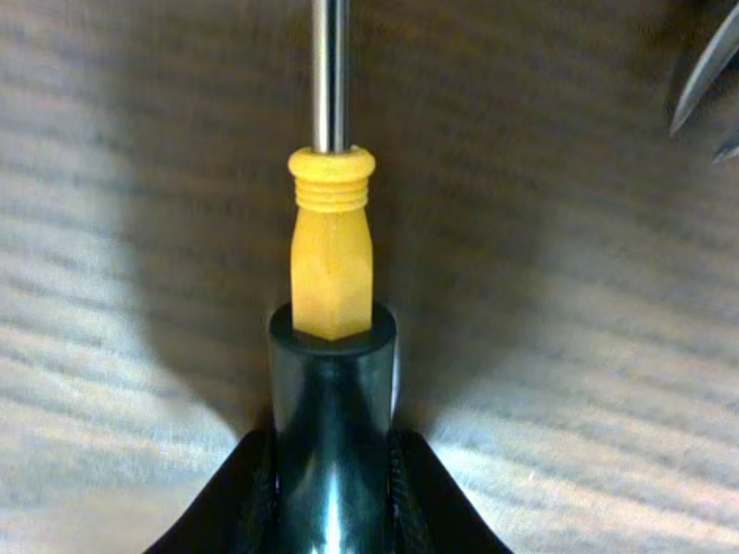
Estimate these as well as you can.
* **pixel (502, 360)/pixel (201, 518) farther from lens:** pixel (502, 360)
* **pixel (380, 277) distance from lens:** 8.0cm
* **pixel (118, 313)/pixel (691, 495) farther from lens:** pixel (691, 495)
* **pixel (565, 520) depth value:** 10.5cm
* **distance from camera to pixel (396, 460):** 8.5cm
